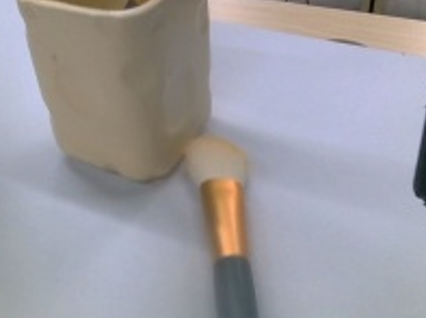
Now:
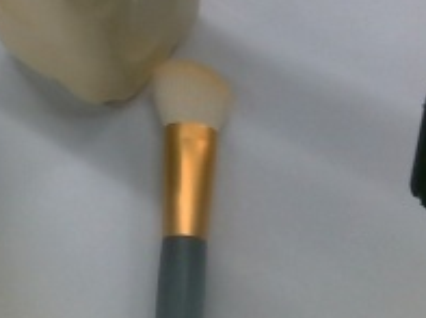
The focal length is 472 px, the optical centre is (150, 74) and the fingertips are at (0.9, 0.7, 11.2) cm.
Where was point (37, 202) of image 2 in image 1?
[99, 260]
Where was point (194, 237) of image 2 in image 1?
[240, 258]
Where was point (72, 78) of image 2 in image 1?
[122, 155]
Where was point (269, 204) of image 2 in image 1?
[297, 237]
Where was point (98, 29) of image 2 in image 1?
[143, 102]
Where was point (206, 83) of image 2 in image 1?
[227, 150]
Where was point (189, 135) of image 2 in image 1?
[220, 186]
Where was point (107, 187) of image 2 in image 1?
[157, 241]
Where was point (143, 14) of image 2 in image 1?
[173, 92]
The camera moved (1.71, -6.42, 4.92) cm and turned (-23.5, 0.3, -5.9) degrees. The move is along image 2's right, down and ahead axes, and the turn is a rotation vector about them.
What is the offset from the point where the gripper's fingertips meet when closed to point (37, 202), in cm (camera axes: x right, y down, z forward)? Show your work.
In image 1: (99, 260)
Lens distortion: small
Corrected for the turn = (99, 260) rotated by (23.5, -0.3, 5.9) degrees = (92, 52)
Disparity in y = 52 - 202 = -150 px
Pixels from centre = 52 - 74 = -22 px
Depth = (focal length * move down - pixels from centre * move ahead) / disparity = (472 * (-6.42) - (-22) * 4.92) / (-150) = (-3030.24 - (-108.24)) / (-150) = -2922 / (-150) = 19.5 cm
Right of the camera = (x - centre x) * depth / focal length = (37 - 150) * 19.5 / 472 = -4.7 cm
Down from the camera = (y - centre y) * depth / focal length = (202 - 74) * 19.5 / 472 = 5.3 cm
From the fingertips = (right, down, depth) - fingertips = (-4.7, 5.3, 19.5) - (0.9, 0.7, 11.2) = (-5.6, 4.6, 8.3) cm
Between the fingers? no
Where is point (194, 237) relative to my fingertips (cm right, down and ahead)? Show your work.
In image 1: (240, 258)
Lens distortion: small
Corrected for the turn = (240, 258) rotated by (23.5, -0.3, 5.9) degrees = (223, 64)
Disparity in y = 64 - 237 = -173 px
Pixels from centre = 64 - 74 = -10 px
Depth = (focal length * move down - pixels from centre * move ahead) / disparity = (472 * (-6.42) - (-10) * 4.92) / (-173) = (-3030.24 - (-49.2)) / (-173) = -2981.04 / (-173) = 17.2 cm
Right of the camera = (x - centre x) * depth / focal length = (194 - 150) * 17.2 / 472 = 1.6 cm
Down from the camera = (y - centre y) * depth / focal length = (237 - 74) * 17.2 / 472 = 5.9 cm
From the fingertips = (right, down, depth) - fingertips = (1.6, 5.9, 17.2) - (0.9, 0.7, 11.2) = (0.7, 5.2, 6.0) cm
Between the fingers? no
